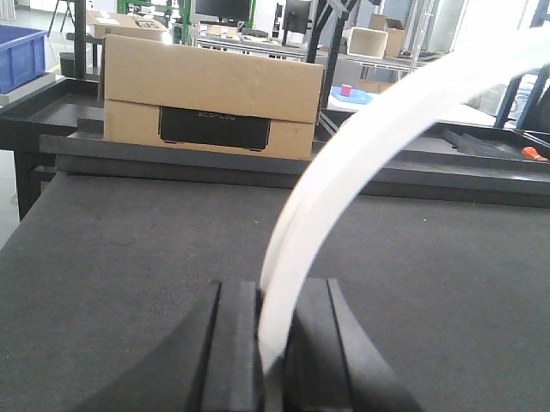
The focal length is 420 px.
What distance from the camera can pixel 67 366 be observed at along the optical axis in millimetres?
473

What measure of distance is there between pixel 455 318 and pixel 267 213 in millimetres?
389

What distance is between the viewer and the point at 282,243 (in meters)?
0.093

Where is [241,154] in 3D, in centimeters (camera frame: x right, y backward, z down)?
(-5.2, -93.9, -7.3)

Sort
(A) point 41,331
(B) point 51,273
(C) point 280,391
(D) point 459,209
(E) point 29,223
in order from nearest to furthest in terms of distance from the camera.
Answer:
1. (C) point 280,391
2. (A) point 41,331
3. (B) point 51,273
4. (E) point 29,223
5. (D) point 459,209

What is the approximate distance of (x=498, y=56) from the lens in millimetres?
86

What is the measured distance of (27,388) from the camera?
17.36 inches

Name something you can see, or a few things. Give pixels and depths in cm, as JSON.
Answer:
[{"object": "white curved PVC pipe", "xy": [344, 164], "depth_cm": 8.8}, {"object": "cardboard box", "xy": [210, 106], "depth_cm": 91.2}, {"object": "blue bin", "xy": [17, 56], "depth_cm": 141.8}]

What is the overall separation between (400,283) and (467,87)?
68.4cm

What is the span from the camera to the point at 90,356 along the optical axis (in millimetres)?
489

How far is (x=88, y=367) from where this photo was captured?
18.71 inches

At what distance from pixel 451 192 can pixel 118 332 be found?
2.821 feet

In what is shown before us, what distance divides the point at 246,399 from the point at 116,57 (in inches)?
34.76

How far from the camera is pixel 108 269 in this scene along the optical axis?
63.6 cm

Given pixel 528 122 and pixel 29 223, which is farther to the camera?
pixel 528 122

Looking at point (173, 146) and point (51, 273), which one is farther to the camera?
point (173, 146)

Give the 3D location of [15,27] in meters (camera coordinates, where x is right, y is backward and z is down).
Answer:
(-0.904, -1.548, -0.579)

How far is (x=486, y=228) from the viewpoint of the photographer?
0.964 meters
